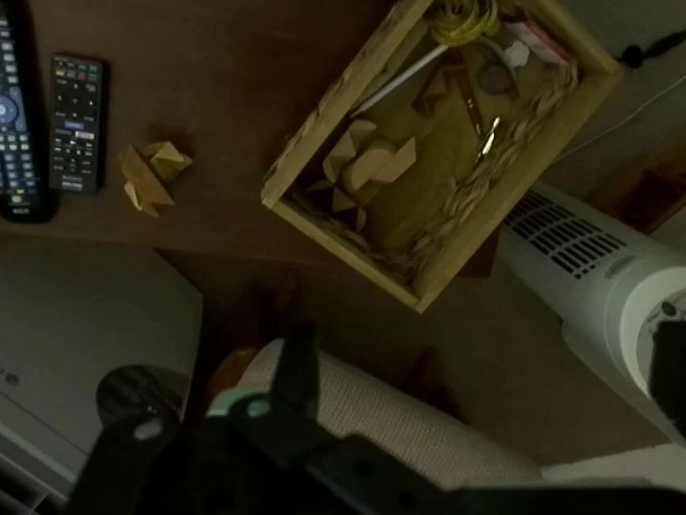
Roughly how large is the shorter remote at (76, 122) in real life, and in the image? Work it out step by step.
Actual size ≈ 12.7 cm
Endpoints: (75, 190), (78, 57)
Size in the image = sqrt((78 - 75)^2 + (190 - 57)^2) = 133 px
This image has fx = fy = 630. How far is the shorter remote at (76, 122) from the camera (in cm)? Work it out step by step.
Depth = focal length * actual size / size in the image = 630 * 12.7 / 133 = 60.2 cm
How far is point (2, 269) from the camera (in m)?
0.738
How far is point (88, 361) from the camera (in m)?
0.758
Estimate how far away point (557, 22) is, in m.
0.562
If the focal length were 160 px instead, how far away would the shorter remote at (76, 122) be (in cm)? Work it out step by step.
Depth = focal length * actual size / size in the image = 160 * 12.7 / 133 = 15.3 cm
